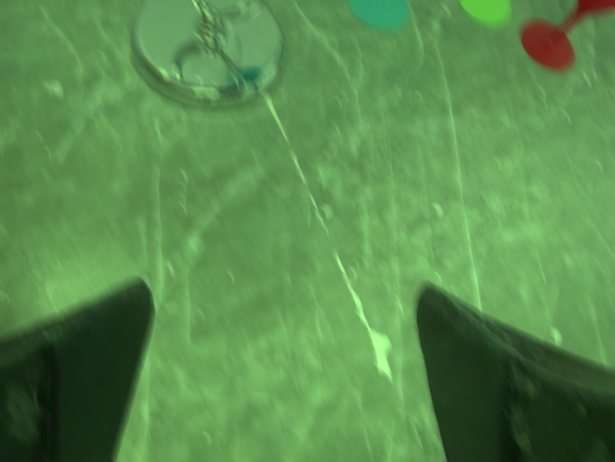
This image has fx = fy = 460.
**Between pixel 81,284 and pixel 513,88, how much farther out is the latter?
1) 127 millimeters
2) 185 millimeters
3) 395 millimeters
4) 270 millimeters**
2

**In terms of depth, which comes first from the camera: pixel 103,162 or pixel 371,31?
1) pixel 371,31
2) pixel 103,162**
2

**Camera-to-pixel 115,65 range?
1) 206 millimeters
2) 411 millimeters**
2

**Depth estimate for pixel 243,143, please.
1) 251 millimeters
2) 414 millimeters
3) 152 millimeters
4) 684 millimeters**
2

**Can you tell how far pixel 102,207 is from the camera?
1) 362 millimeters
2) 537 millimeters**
1

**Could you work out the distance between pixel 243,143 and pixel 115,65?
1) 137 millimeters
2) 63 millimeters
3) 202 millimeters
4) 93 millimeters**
1

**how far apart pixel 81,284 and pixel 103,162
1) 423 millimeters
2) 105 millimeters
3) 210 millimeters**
2

